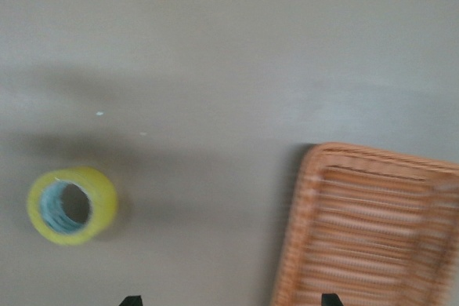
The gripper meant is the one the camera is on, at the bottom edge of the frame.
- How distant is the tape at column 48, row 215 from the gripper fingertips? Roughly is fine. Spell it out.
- Thirty-seven centimetres.
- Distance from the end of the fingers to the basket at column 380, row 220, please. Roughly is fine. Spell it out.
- Thirty-six centimetres.
